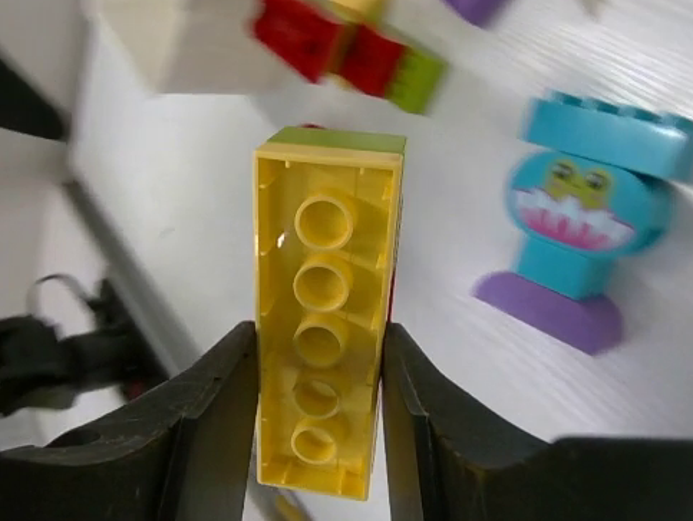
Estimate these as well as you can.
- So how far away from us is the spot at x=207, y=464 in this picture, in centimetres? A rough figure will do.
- 9 centimetres
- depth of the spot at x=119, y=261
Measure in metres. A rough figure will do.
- 0.63 metres
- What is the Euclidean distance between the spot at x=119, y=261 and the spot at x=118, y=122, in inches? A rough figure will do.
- 6 inches
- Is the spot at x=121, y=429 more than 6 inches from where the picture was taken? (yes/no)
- no
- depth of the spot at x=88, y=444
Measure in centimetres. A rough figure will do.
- 7 centimetres
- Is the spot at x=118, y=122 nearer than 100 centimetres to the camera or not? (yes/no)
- yes
